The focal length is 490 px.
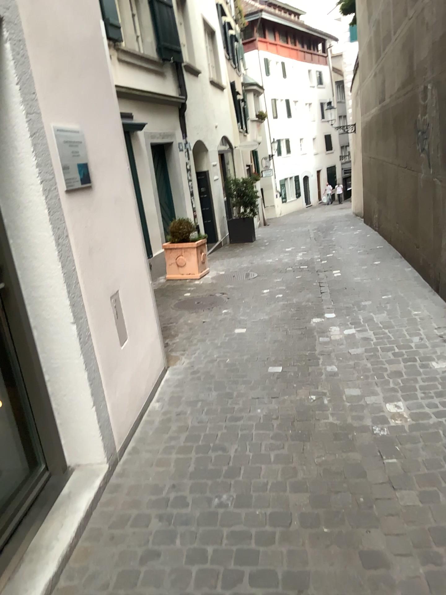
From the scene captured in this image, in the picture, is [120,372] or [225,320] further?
[225,320]

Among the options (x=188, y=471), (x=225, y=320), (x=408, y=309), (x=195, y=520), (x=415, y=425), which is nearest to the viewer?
(x=195, y=520)

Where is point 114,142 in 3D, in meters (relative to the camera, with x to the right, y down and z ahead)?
(-0.71, -0.99, 3.17)

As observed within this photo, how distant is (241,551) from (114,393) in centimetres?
113

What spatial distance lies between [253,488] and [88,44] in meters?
2.53

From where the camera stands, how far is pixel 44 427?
2.38 metres

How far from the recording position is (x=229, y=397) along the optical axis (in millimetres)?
3271

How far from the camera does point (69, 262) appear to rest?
229 centimetres

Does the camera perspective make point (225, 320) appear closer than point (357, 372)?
No

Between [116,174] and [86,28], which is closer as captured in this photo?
[86,28]

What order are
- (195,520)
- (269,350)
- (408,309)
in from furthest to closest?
(408,309), (269,350), (195,520)

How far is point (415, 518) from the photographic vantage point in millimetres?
2027

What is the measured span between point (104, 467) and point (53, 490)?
10.4 inches

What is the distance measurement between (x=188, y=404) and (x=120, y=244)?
113 centimetres

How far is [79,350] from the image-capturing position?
7.70 feet

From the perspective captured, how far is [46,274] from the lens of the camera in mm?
2234

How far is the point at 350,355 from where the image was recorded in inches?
148

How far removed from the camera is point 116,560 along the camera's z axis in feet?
6.44

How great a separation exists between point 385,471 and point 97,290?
1.70 meters

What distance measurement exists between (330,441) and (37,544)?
1.48m

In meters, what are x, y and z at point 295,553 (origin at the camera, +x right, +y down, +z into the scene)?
(0.27, 0.99, 1.90)

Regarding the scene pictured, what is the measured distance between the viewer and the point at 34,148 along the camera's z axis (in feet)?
7.03

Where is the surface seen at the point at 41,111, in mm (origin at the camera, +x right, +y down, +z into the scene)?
(-807, -816, 2193)
